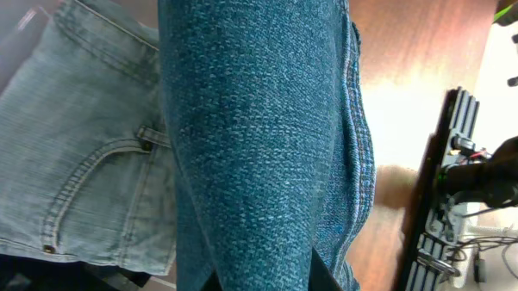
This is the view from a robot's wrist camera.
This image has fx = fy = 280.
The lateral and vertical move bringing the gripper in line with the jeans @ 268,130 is 0.00 meters left and 0.05 meters up.
